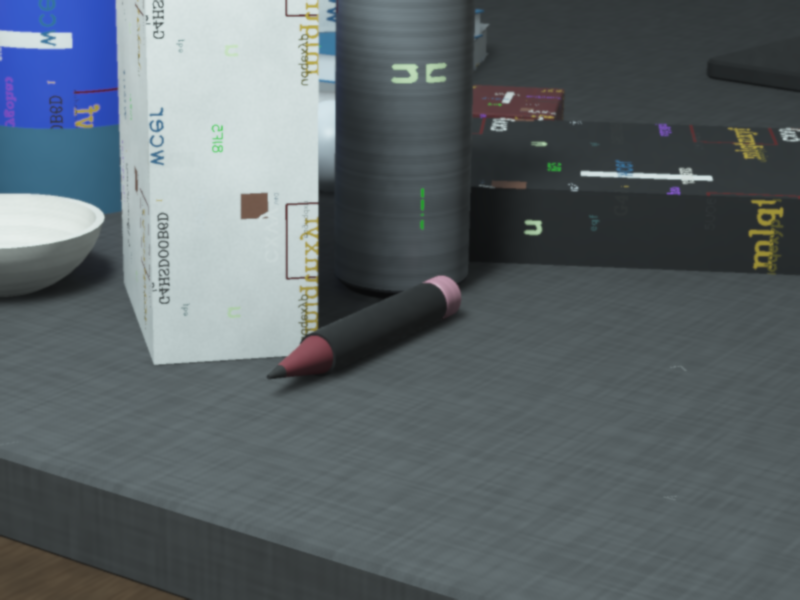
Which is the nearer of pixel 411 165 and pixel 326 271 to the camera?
pixel 411 165

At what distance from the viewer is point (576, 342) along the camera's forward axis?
2.265 ft

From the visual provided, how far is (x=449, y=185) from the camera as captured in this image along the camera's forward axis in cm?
72.5

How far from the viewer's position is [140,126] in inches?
25.85

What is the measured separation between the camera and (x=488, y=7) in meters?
1.44

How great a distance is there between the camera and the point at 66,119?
831mm

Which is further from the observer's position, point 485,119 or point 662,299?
point 485,119

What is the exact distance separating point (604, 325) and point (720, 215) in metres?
0.09

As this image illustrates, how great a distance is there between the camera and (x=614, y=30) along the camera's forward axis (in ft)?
4.43

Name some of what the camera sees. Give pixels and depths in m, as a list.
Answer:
- marker (371, 329): 0.663 m

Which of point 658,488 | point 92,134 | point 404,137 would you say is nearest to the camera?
point 658,488

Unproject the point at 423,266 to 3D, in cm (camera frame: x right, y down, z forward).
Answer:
(0.9, -1.3, 72.9)

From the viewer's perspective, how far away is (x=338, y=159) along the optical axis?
2.403 ft

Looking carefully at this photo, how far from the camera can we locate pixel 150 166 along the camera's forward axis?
0.64m

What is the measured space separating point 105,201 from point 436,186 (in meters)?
0.19

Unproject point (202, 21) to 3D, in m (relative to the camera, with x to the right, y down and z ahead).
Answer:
(-0.065, -0.092, 0.626)

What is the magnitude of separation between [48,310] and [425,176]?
0.494 feet

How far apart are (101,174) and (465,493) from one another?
343 mm
